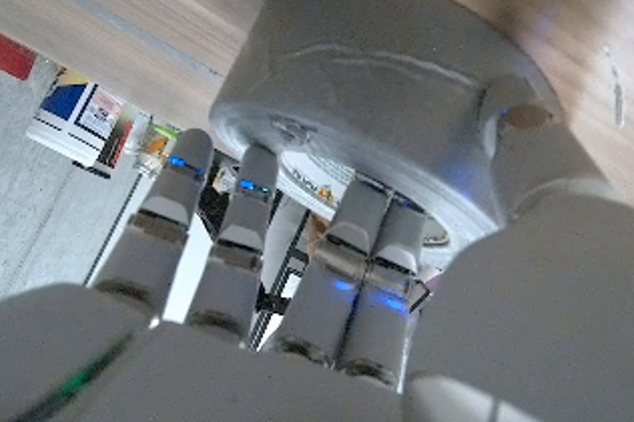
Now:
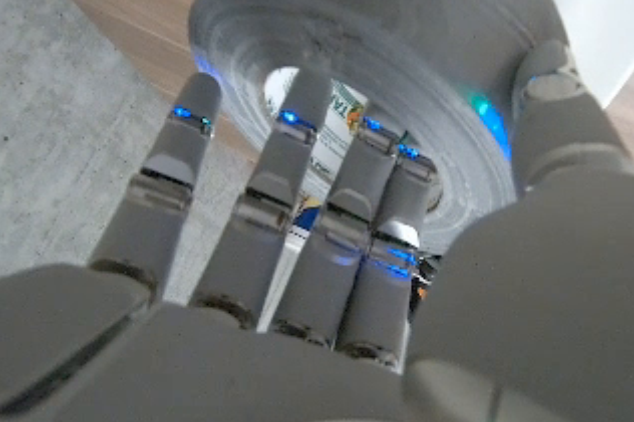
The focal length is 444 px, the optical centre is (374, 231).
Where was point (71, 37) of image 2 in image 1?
out of view
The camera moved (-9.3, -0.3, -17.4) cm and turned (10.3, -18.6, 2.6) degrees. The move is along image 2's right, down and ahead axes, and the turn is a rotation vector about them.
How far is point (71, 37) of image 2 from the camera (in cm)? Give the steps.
Same point in image 1: out of view, so can't triangulate
Depth by eye ≈ 49.2 cm
